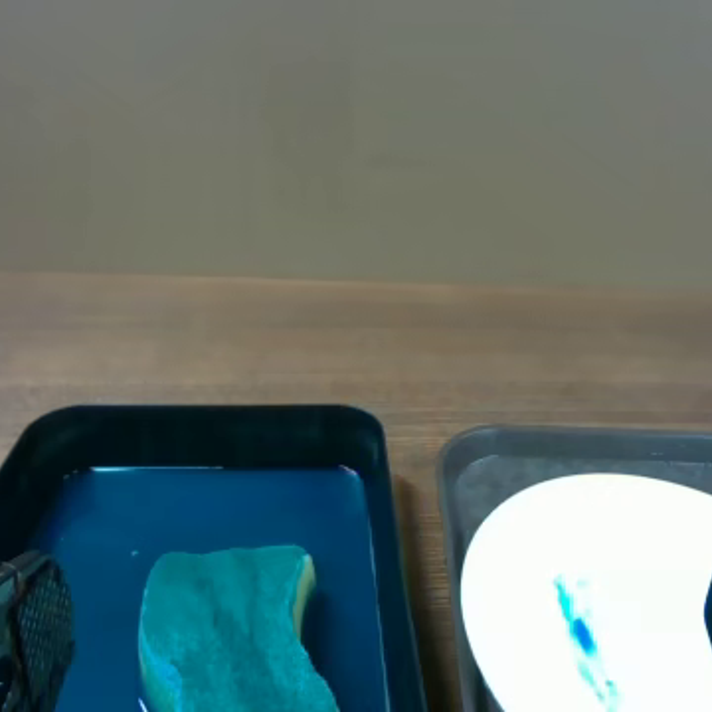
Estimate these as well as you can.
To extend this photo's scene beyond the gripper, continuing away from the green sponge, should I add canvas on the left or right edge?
right
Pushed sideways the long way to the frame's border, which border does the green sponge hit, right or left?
right
